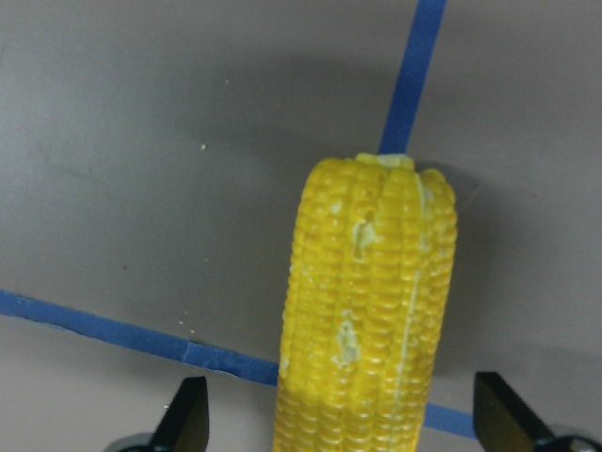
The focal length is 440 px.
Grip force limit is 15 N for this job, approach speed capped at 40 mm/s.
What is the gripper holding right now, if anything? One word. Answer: nothing
How much distance lies between the corn near (372,311) and the point at (12,185), point to point? Roughly is fine. Answer: 6 inches
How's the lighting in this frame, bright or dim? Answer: fairly dim, soft shadows
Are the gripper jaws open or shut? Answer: open
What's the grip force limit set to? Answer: 15 N
